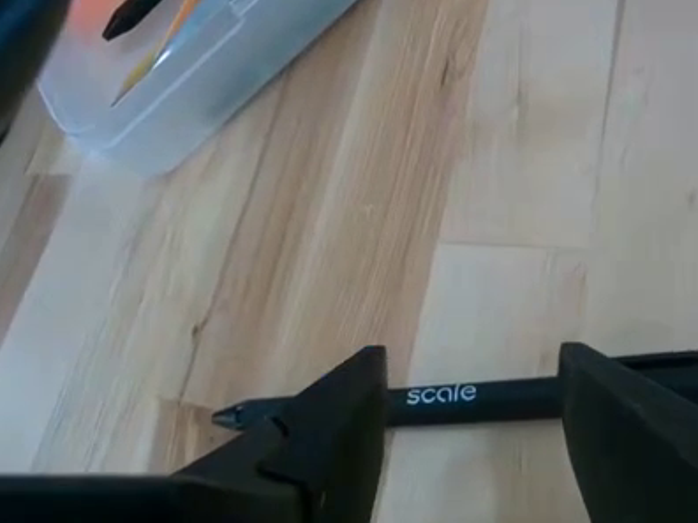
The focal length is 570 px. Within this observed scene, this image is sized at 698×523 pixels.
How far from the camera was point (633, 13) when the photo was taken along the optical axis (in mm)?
168

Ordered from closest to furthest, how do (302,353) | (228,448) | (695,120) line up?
(228,448) → (695,120) → (302,353)

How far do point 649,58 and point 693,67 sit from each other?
0.042 ft

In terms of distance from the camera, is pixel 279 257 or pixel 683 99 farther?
pixel 279 257

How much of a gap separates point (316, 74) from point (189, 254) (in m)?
0.082

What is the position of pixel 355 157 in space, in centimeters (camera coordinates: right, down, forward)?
(0.3, -3.5, 19.6)

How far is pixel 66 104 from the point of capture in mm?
227

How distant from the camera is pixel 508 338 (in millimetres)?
146

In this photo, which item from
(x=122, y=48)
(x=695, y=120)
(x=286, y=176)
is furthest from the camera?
(x=122, y=48)

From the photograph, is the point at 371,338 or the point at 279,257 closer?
the point at 371,338

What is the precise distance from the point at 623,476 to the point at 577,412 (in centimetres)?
1.7

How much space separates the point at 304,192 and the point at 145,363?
7.9 cm

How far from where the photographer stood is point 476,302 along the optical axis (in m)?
0.155

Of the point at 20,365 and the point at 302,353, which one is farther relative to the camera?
the point at 20,365

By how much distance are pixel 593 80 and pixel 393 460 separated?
0.409ft

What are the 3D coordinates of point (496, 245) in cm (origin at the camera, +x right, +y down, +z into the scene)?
(4.2, -0.4, 15.8)

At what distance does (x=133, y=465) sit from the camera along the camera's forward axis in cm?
18.7

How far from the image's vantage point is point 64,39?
0.287 meters

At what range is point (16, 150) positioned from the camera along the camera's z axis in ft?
0.972

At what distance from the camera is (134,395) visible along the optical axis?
199mm

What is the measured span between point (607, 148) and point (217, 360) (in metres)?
0.135

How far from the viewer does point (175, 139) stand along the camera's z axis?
222 millimetres

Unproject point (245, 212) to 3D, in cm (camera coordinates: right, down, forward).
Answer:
(-3.6, -1.7, 20.9)
